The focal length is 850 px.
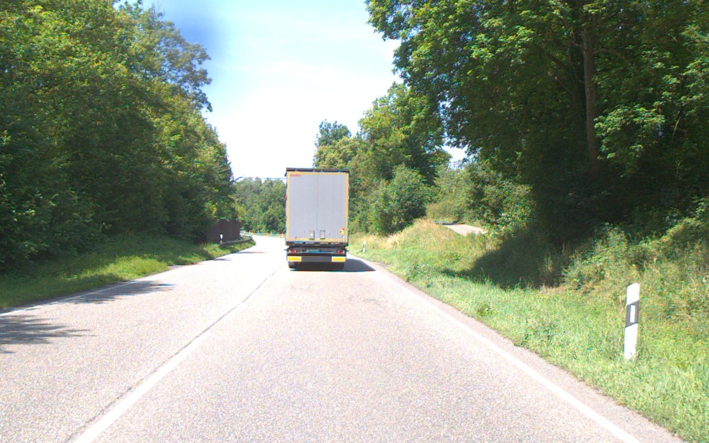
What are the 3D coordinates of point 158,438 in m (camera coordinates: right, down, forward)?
(-1.48, 1.55, 6.35)

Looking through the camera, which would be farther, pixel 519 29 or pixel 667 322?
pixel 519 29

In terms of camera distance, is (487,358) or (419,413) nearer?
(419,413)

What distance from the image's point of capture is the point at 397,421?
6985 millimetres

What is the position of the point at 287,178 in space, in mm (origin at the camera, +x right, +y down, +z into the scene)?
(-2607, -1621, 33360)

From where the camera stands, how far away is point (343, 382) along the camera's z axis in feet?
28.7

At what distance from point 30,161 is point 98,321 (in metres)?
15.5

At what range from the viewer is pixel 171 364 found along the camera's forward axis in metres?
9.74

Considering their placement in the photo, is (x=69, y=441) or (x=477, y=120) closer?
(x=69, y=441)

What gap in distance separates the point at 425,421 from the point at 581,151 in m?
19.8

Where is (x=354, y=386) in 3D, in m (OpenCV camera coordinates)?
(0.00, 1.60, 8.63)

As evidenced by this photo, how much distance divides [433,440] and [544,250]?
2146 centimetres

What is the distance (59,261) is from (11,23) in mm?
8692

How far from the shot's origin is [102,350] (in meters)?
11.0

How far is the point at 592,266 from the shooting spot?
65.7ft

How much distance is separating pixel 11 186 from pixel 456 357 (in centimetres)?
2128

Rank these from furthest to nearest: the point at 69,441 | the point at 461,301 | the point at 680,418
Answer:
the point at 461,301 > the point at 680,418 > the point at 69,441

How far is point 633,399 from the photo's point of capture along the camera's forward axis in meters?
7.78

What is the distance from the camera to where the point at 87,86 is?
33.1 meters

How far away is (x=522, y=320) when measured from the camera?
44.3 feet

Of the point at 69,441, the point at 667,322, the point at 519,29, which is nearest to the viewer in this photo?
the point at 69,441

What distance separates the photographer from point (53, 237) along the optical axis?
32.0 metres

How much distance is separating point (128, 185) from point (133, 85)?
6164mm
